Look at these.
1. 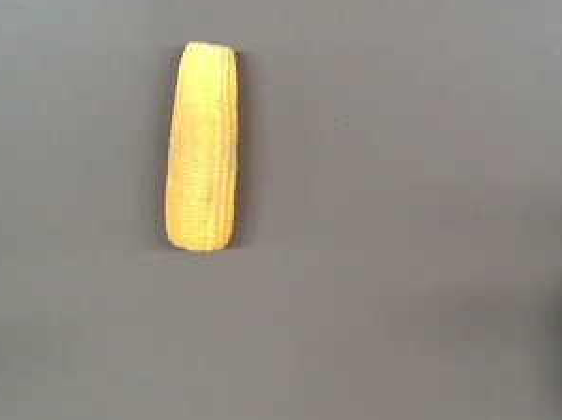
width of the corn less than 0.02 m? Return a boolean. false
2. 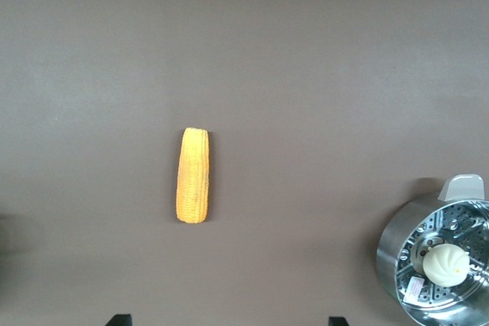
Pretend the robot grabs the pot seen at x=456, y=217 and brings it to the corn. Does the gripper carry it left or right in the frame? left
